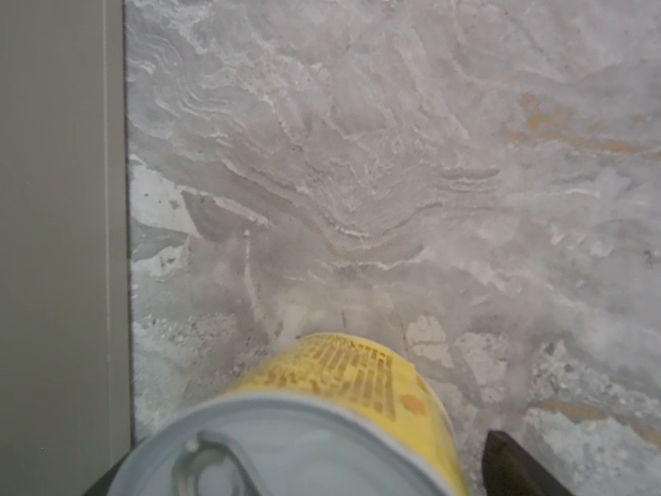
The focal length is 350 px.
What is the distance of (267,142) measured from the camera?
0.126m

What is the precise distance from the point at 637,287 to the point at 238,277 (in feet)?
0.405

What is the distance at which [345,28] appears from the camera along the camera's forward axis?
0.406 ft

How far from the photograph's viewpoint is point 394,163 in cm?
11.7

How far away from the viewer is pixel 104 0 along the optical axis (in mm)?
133

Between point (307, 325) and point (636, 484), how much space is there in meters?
0.103

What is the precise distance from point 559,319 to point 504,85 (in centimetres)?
7.0

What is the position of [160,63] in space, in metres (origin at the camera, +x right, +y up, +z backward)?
(-0.068, 0.069, -0.138)

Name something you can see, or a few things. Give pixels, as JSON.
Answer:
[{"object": "yellow tin", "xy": [384, 376]}]

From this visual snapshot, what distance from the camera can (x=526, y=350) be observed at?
4.15 inches

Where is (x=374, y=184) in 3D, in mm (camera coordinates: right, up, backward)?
(14, 20, -118)

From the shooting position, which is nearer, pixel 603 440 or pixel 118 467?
pixel 118 467

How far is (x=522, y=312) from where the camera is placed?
0.349 feet

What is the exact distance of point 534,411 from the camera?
0.340 feet

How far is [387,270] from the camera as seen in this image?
11.5cm

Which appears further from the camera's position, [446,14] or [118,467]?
[446,14]

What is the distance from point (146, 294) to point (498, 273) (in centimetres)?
12.6

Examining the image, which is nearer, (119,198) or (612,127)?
(612,127)
